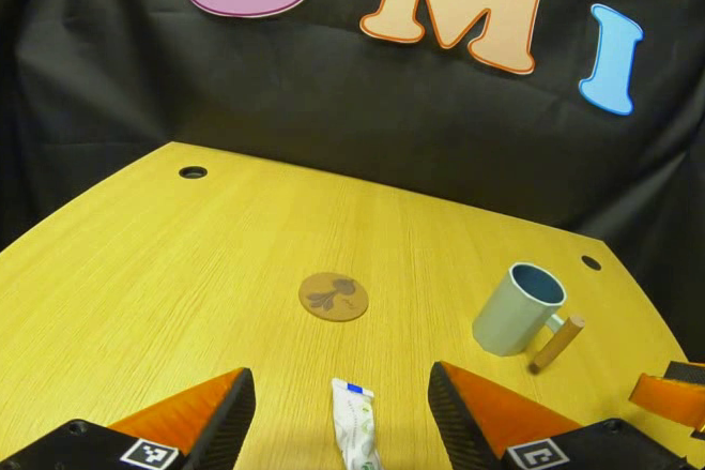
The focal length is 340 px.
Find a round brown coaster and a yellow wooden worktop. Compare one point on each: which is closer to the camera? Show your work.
Round brown coaster: pixel (334, 298), depth ≈ 39.2 cm
Yellow wooden worktop: pixel (110, 298), depth ≈ 31.0 cm
Depths: 31.0 < 39.2
Closer: yellow wooden worktop
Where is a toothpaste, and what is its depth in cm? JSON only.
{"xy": [364, 451], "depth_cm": 21.6}
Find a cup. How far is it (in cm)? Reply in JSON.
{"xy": [520, 308], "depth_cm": 29.9}
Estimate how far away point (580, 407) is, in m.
0.28
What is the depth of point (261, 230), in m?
0.49
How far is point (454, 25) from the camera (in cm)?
50.9
